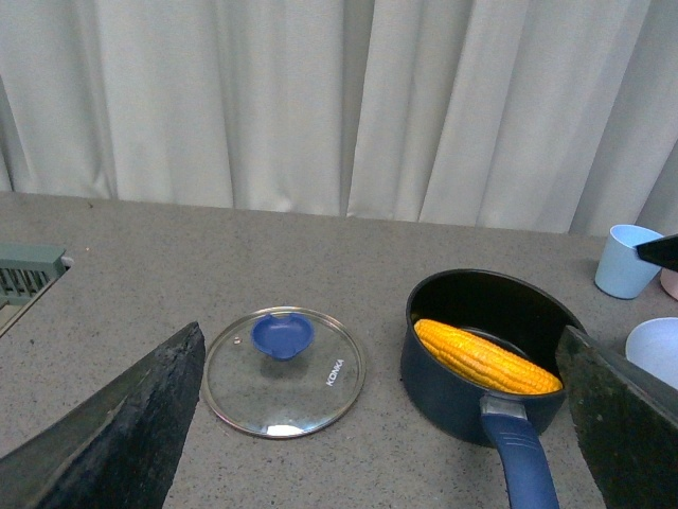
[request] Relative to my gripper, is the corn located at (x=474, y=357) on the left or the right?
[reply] right
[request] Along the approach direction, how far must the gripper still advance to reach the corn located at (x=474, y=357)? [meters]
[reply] 0.21m
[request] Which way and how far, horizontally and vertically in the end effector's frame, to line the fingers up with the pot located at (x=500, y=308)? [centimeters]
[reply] right: 17cm / down: 21cm
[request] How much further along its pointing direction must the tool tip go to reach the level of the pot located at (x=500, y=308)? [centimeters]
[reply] 30cm
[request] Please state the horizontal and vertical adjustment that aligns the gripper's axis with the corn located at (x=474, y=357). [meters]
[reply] right: 0.11m / down: 0.20m
